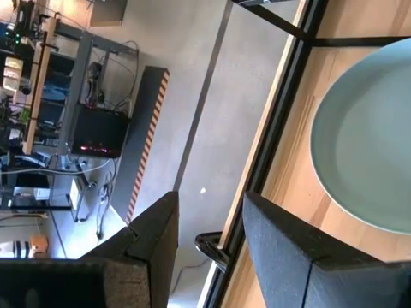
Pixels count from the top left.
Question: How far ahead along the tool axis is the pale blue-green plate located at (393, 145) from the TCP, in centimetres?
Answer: 17.3 centimetres

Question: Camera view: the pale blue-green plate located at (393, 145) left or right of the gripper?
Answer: right

